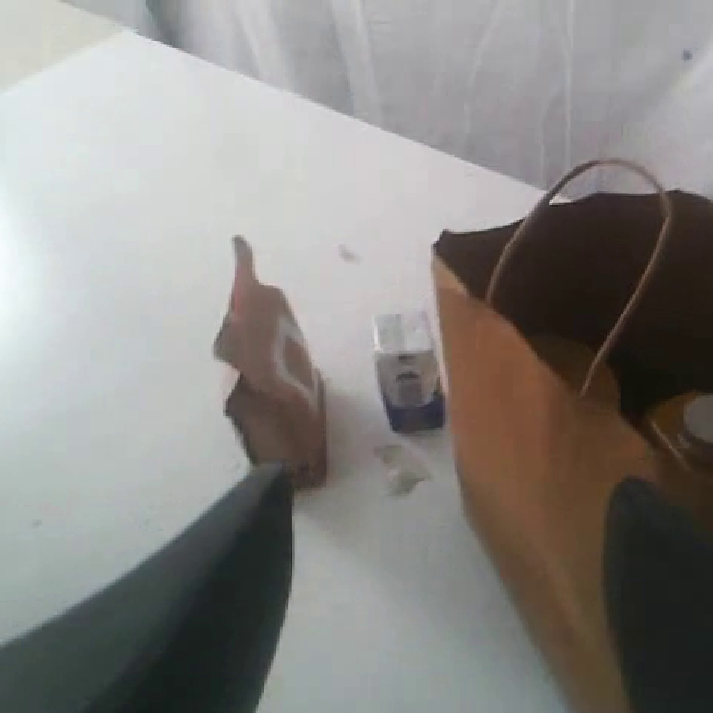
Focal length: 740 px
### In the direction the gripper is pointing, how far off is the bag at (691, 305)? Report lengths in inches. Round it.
13 in

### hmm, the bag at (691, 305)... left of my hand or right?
Right

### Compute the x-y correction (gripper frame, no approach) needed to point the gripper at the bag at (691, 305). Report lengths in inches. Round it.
Right: 6 in; down: 3 in

